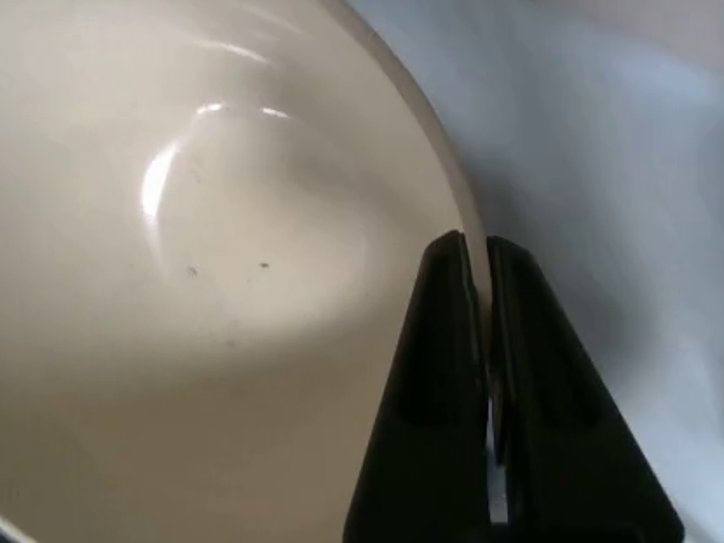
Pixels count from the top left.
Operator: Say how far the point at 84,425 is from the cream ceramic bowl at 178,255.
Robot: Close to 61 mm.
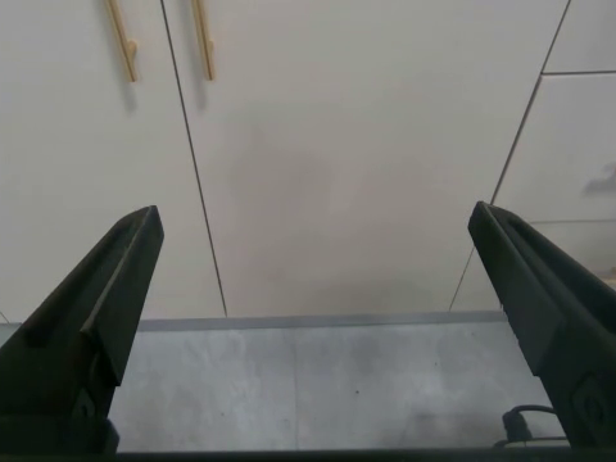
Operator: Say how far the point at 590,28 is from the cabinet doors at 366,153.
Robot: Close to 259 mm.
